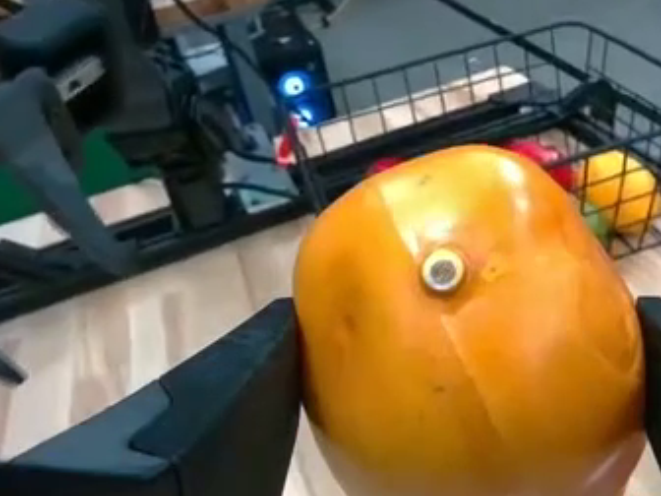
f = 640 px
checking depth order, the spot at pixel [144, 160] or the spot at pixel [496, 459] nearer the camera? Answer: Should be the spot at pixel [496, 459].
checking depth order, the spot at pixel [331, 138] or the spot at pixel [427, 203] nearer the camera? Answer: Should be the spot at pixel [427, 203].
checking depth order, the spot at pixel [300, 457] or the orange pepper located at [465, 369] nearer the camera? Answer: Should be the orange pepper located at [465, 369].
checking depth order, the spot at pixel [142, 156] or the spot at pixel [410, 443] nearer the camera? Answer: Should be the spot at pixel [410, 443].
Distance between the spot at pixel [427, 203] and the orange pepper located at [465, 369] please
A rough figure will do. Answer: ~2cm
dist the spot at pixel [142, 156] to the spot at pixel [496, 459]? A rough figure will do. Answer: About 52cm apart.
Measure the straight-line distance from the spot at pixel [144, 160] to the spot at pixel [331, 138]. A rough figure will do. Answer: My estimate is 22cm.
